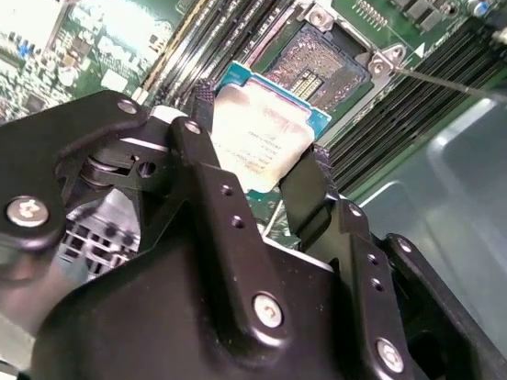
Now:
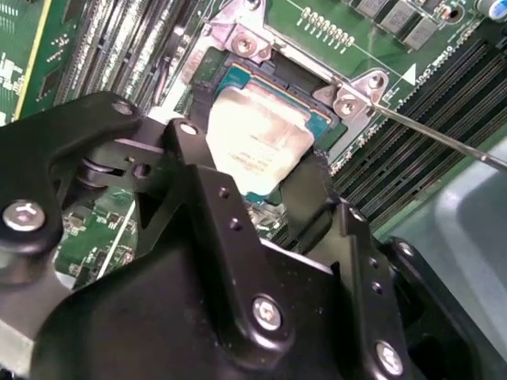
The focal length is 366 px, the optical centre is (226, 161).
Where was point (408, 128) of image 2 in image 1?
[417, 86]
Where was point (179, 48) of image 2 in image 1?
[270, 16]
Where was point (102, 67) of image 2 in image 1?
[215, 25]
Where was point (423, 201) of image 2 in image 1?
[419, 146]
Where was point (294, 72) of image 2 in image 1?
[344, 41]
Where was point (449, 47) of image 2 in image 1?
[447, 33]
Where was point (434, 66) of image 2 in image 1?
[436, 45]
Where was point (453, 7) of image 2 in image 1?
[452, 6]
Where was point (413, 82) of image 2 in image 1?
[421, 55]
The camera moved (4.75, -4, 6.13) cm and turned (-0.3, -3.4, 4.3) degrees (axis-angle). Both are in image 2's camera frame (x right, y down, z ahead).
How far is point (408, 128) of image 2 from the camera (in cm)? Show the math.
Same point in image 1: (417, 86)
Lens distortion: small
Without the rotation = (417, 86) rotated by (0.3, 3.4, -4.3) degrees = (439, 66)
Parallax in y = 66 - 128 = -62 px
Pixels from centre = 66 - 161 = -95 px
Depth = (focal length * move down - pixels from centre * move ahead) / parallax = (366 * (-4) - (-95) * 6.13) / (-62) = (-1464 - (-582.35)) / (-62) = -881.65 / (-62) = 14.2 cm
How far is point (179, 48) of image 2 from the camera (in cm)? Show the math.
Same point in image 1: (270, 16)
Lens distortion: small
Without the rotation = (270, 16) rotated by (0.3, 3.4, -4.3) degrees = (281, 9)
Parallax in x = 281 - 179 = 102 px
Pixels from centre = 281 - 226 = 55 px
Depth = (focal length * move right - pixels from centre * move ahead) / parallax = (366 * 4.75 - 55 * 6.13) / 102 = (1738.5 - 337.15) / 102 = 1401.35 / 102 = 13.7 cm
